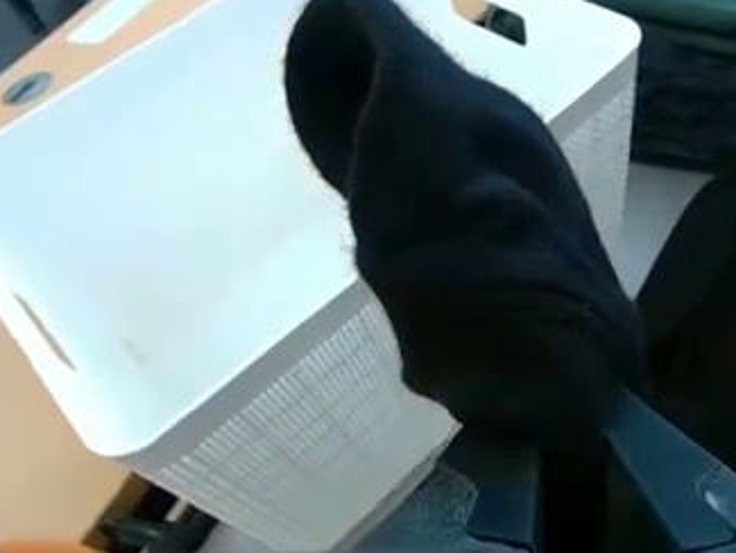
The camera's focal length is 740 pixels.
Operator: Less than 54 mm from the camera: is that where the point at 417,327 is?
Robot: No
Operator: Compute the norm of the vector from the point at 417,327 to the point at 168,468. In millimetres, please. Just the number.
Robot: 269
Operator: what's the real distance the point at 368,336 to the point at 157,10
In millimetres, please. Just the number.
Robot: 775
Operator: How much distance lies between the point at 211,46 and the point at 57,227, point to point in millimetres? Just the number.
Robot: 162
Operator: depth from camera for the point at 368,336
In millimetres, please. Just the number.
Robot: 369
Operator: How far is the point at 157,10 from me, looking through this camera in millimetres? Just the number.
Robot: 996
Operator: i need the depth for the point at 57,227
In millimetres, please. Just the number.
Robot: 536
